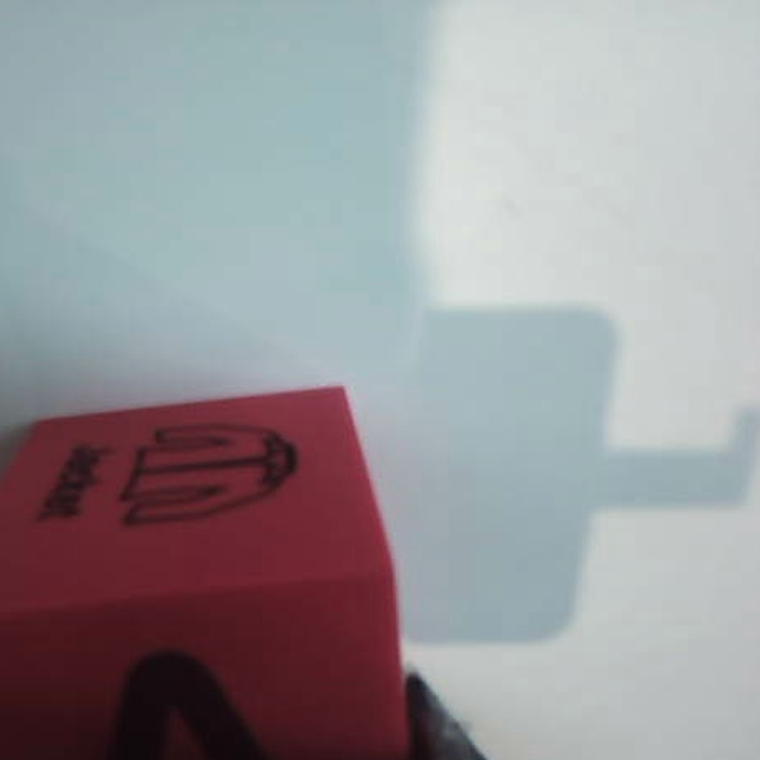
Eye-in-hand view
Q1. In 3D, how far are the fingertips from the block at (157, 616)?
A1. 2.3 centimetres, roughly.

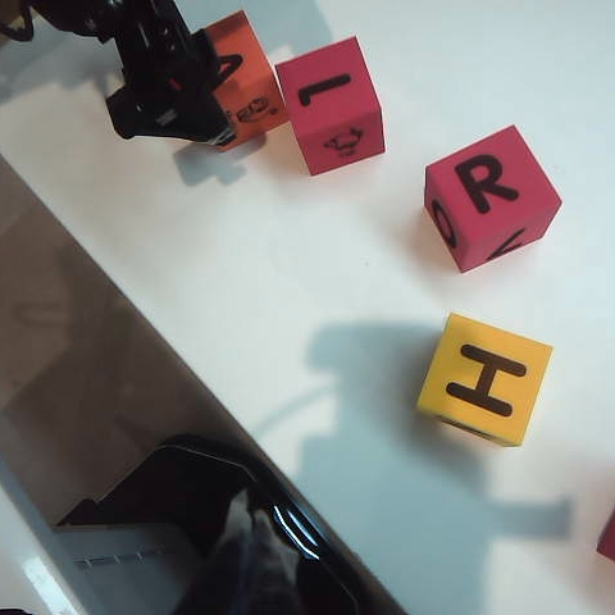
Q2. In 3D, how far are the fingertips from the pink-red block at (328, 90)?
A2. 28.4 centimetres, roughly.

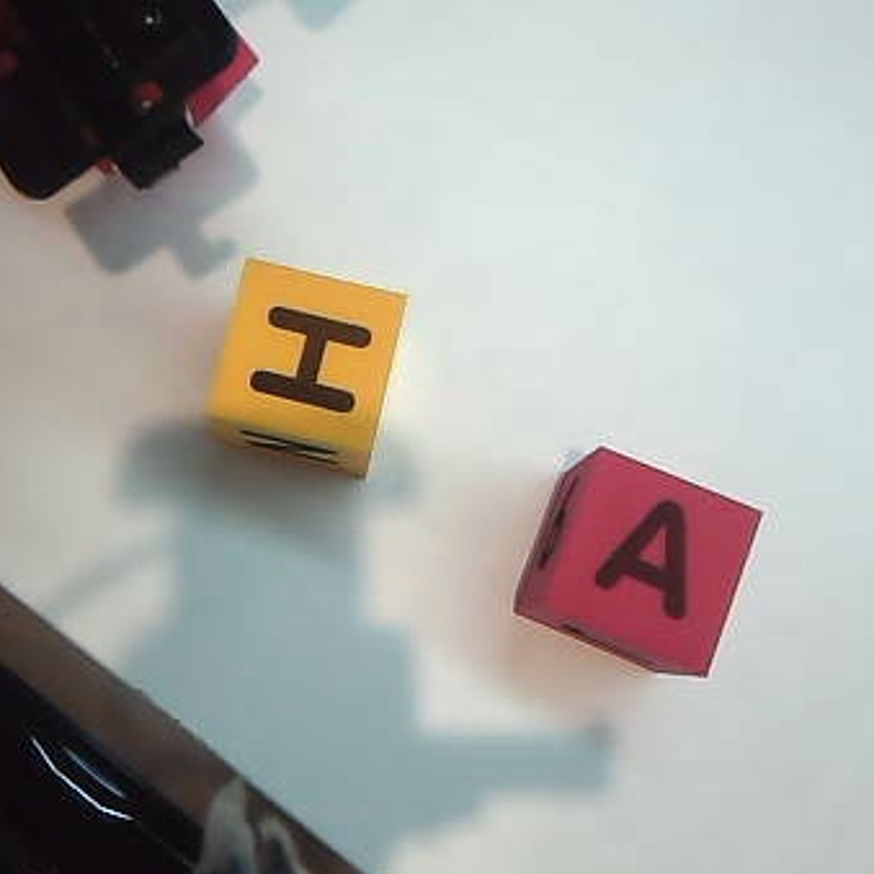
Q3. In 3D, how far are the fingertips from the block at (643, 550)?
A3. 25.6 centimetres, roughly.

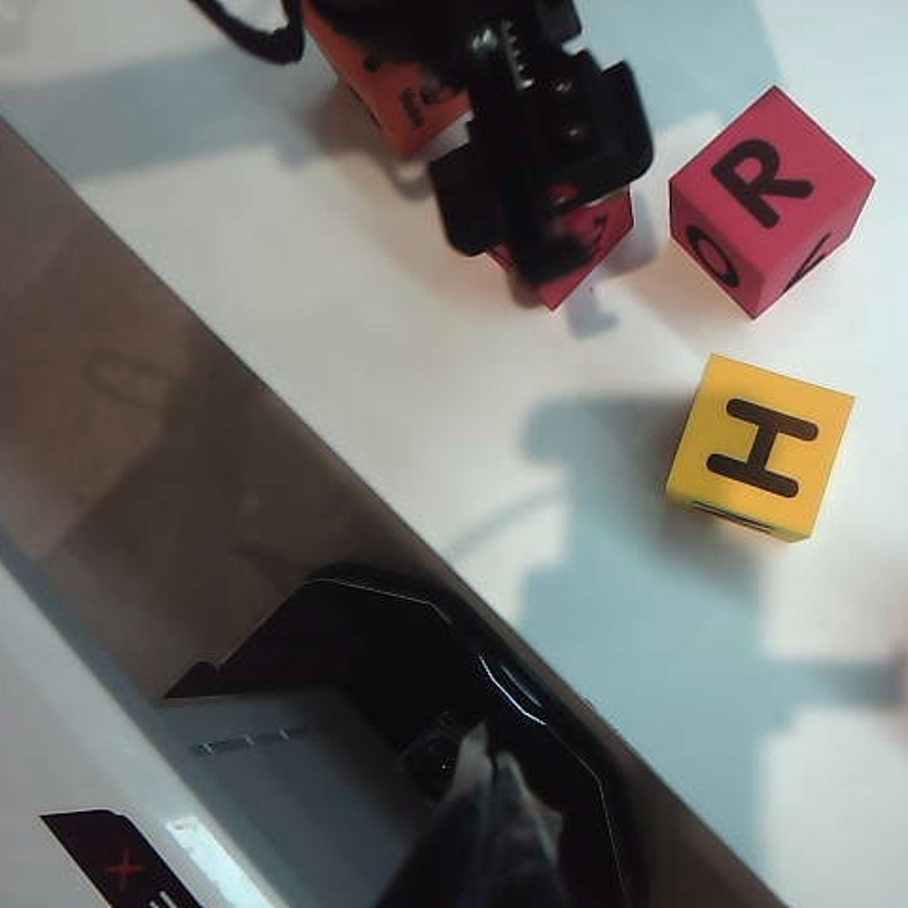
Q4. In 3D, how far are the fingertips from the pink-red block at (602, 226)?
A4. 26.5 centimetres, roughly.

